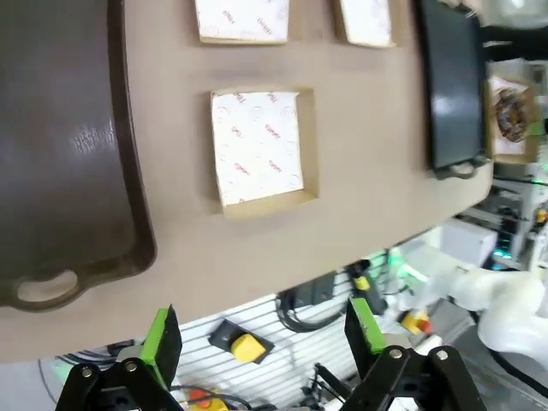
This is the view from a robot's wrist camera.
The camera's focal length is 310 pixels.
Given the spot at [351, 104] and the spot at [247, 328], return the one closer to the camera. Use a full sentence.
Out of the spot at [351, 104] and the spot at [247, 328], closest to the camera is the spot at [351, 104].
Which is more close to camera, the spot at [418, 215] or the spot at [107, 110]? Use a full sentence.
Out of the spot at [418, 215] and the spot at [107, 110], closest to the camera is the spot at [107, 110].
Say the depth of the spot at [357, 164]. Tell me briefly.
The spot at [357, 164] sits 45.6 centimeters from the camera.
Could you work out the distance between the spot at [107, 110] and the spot at [139, 26]? Use a full sentence.
From the spot at [107, 110] to the spot at [139, 26] it is 9.9 centimeters.
How far from the camera would you say the spot at [139, 26] is? Tell me briefly.
The spot at [139, 26] sits 27.0 centimeters from the camera.
From the camera, how far is the spot at [182, 294]? Tell me briefly.
The depth of the spot at [182, 294] is 37.4 centimeters.
So how far is the spot at [182, 294] from the spot at [247, 328]? Use a full sentence.
Measured point to point, the spot at [182, 294] and the spot at [247, 328] are 28.6 centimeters apart.
